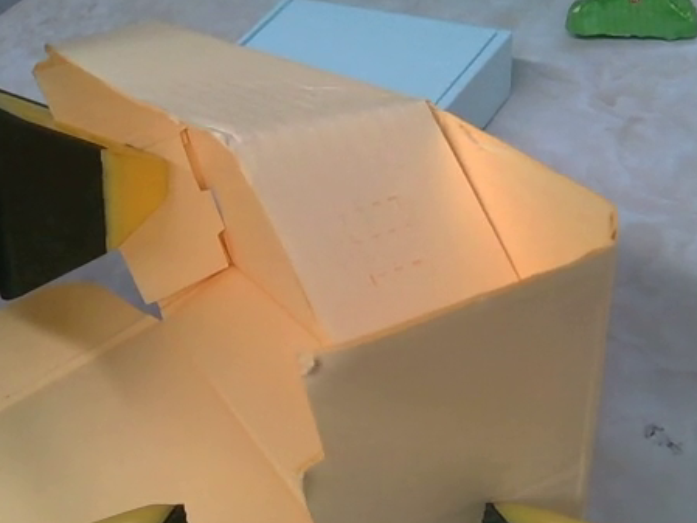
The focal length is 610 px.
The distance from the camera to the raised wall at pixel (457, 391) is 8 centimeters.
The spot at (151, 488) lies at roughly 20 centimeters from the camera.
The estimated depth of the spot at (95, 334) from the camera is 25 centimeters.
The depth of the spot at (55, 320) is 26 centimeters.
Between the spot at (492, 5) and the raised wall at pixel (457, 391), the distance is 38 centimeters.
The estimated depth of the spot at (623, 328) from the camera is 25 centimeters.
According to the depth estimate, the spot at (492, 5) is 41 centimeters from the camera.
